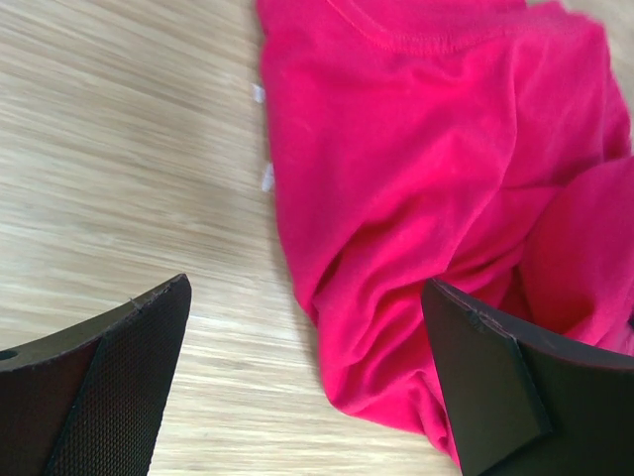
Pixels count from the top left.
Does the end effector need a leftward or rightward shift to align with the red cloth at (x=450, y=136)? Right.
Along the gripper's pointing direction, would the red cloth lie beyond a 6 centimeters advance? True or false? True.
